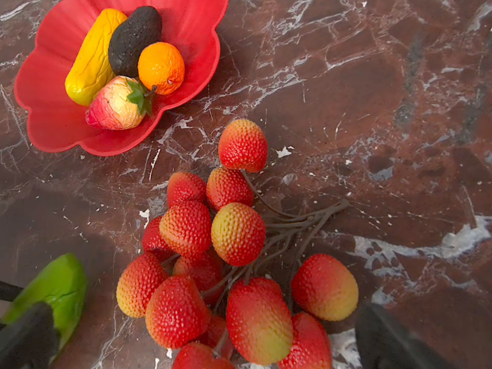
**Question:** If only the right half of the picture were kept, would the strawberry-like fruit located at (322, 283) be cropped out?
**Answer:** No

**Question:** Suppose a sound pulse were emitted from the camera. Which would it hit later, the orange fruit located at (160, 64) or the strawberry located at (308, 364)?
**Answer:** The orange fruit

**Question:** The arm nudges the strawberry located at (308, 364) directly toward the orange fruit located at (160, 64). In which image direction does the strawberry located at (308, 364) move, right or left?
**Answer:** Left

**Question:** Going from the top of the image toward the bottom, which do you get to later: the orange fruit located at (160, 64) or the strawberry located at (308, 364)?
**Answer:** The strawberry

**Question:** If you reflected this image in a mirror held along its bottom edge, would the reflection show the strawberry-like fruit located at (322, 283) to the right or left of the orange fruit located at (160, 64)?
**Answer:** Right

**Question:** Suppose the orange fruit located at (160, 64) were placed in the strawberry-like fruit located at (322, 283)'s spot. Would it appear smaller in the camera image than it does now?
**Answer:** No

